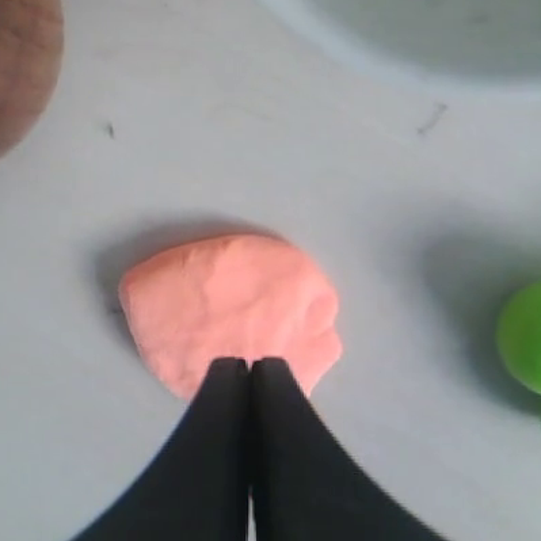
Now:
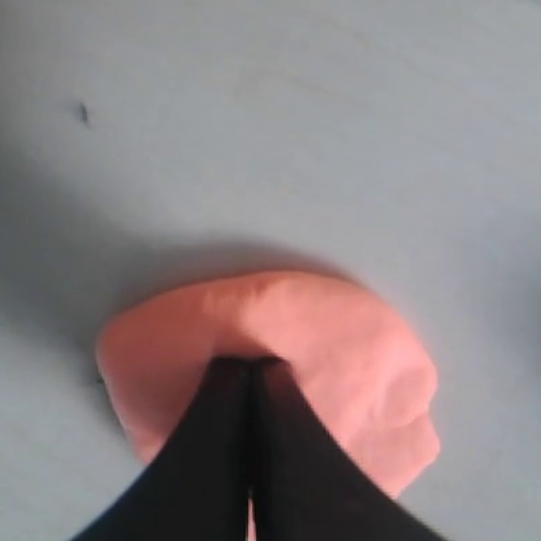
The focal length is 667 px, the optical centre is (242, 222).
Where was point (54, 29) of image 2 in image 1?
[95, 79]
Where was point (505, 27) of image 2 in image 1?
[367, 78]
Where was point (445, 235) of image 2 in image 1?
[340, 207]
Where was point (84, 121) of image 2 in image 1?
[111, 135]
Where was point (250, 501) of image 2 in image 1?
on the gripper
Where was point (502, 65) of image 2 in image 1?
[367, 101]
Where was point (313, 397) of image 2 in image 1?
[259, 315]
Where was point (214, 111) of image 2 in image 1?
[194, 129]
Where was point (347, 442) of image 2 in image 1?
[282, 347]
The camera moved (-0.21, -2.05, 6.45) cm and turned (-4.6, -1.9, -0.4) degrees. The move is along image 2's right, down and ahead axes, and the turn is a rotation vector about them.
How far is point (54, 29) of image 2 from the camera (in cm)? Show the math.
Match in image 1: (95, 79)
Lens distortion: small
Without the rotation = (95, 79) rotated by (4.6, 1.9, 0.4) degrees = (116, 22)
Parallax in x = 116 − 54 = 62 px
Pixels from centre = 116 − 242 = -126 px
Depth = (focal length × move right − pixels from centre × move ahead) / parallax = (667 × (-0.21) − (-126) × 6.45) / 62 = (-140.07 − (-812.7)) / 62 = 672.63 / 62 = 10.8 cm
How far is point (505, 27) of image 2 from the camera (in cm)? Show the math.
Match in image 1: (367, 78)
Lens distortion: small
Without the rotation = (367, 78) rotated by (4.6, 1.9, 0.4) degrees = (394, 21)
Parallax in x = 394 − 505 = -111 px
Pixels from centre = 394 − 242 = 152 px
Depth = (focal length × move right − pixels from centre × move ahead) / parallax = (667 × (-0.21) − 152 × 6.45) / (-111) = (-140.07 − 980.4) / (-111) = -1120.47 / (-111) = 10.1 cm
